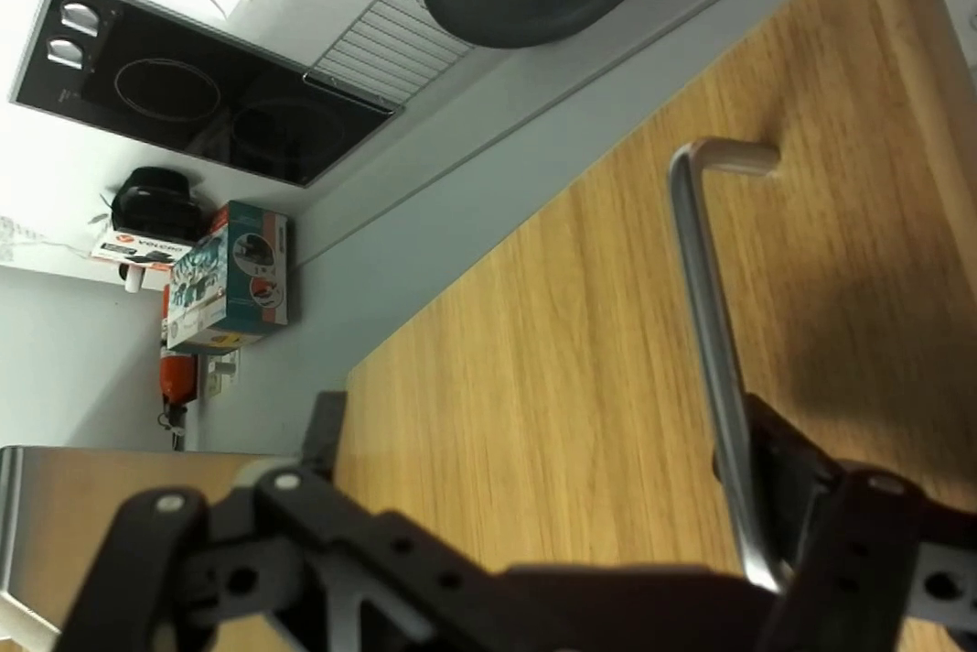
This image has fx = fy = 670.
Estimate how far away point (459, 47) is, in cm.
93.6
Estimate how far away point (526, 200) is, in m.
0.918
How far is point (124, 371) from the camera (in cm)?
167.1
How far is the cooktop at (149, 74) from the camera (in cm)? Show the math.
True size ~ 49.6 cm
Opposite edges: (32, 39), (365, 139)
Size in pixels = sqrt((365 - 32)**2 + (139 - 39)**2) = 348 px
Distance from the camera = focal length * true size / size in pixels = 670 * 49.6 / 348 = 95.5 cm
